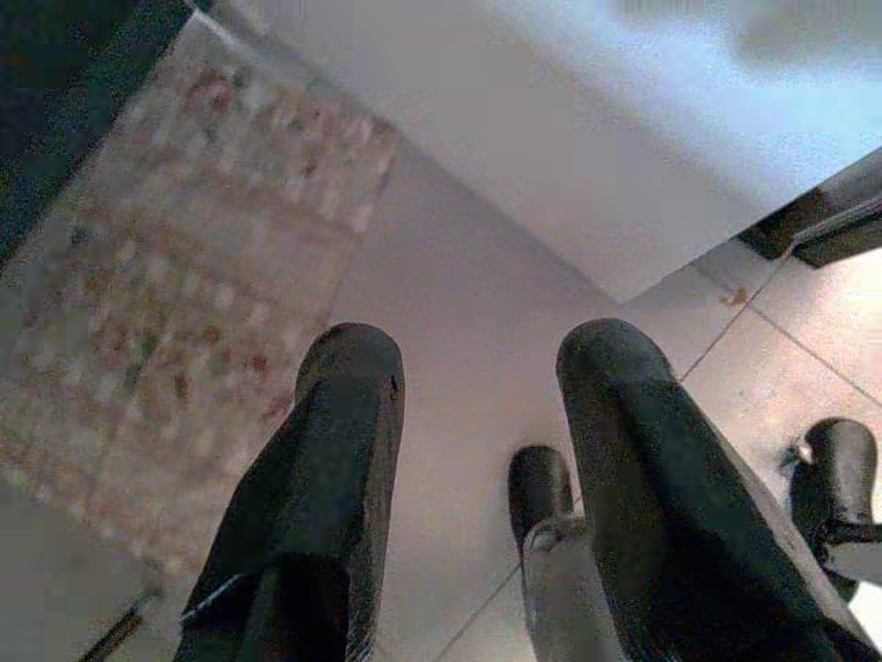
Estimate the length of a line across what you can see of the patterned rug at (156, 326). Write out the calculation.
Real size ≈ 61.7 cm
Endpoints: (51, 501), (303, 83)
Size in pixels = sqrt((303 - 51)^2 + (501 - 83)^2) = 488 px
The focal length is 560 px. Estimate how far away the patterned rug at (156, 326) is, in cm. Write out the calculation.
Depth = focal length * real size / size in pixels = 560 * 61.7 / 488 = 70.8 cm
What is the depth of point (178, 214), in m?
0.71
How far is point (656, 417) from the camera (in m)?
0.07
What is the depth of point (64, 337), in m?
0.72
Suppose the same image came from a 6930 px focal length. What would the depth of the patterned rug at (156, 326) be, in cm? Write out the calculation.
Depth = focal length * real size / size in pixels = 6930 * 61.7 / 488 = 876.2 cm
